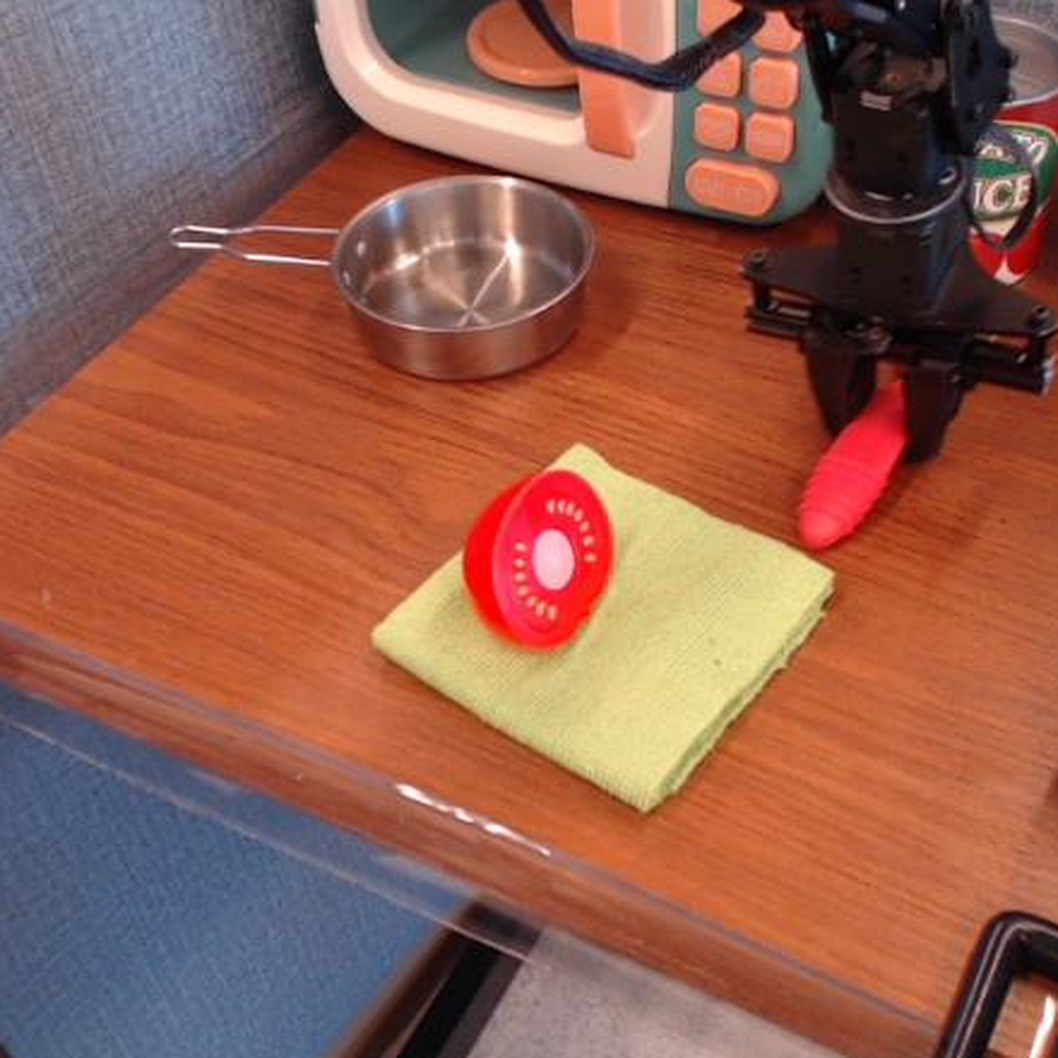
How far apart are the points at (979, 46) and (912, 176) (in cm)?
3.9
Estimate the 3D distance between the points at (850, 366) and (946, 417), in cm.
3.6
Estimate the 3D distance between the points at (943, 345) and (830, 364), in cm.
3.8
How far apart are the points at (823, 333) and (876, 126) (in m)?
0.09
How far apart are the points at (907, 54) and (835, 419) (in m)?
0.14
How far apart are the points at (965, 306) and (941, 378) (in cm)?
2.4
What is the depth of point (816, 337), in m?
0.48
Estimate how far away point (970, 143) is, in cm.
40.9
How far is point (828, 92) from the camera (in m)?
0.41
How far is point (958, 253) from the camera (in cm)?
46.7
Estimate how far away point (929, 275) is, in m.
0.44
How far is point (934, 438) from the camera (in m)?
0.49
